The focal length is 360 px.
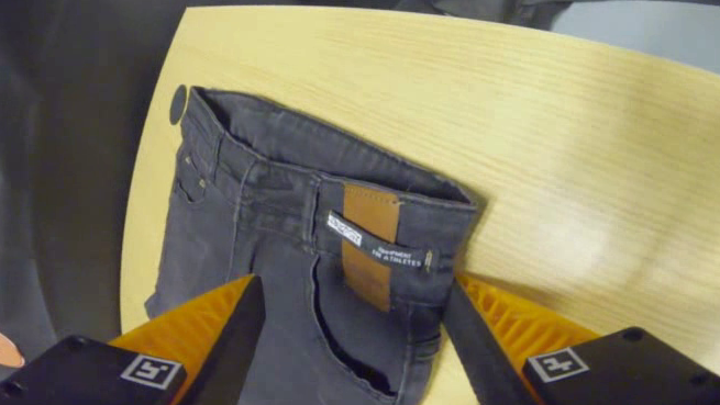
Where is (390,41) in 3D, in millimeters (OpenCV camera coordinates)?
(17, -96, 168)

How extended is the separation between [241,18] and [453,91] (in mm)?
265

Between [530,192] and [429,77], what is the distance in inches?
3.04

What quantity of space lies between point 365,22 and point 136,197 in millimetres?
512

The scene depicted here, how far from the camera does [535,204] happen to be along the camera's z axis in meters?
0.127

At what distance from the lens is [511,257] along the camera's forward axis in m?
0.134

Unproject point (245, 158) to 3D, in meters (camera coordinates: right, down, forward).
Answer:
(-0.075, -0.031, 0.222)

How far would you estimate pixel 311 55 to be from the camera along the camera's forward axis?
0.700 ft

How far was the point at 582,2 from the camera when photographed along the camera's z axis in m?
0.650

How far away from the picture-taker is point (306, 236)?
0.197 m

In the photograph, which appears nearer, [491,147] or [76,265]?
[491,147]

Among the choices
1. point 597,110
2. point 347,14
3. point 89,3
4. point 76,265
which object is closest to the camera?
point 597,110

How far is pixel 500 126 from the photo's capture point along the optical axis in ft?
0.443

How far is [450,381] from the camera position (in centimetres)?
14.7

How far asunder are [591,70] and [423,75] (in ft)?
0.263

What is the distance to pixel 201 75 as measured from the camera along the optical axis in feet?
1.137

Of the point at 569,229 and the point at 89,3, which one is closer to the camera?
the point at 569,229
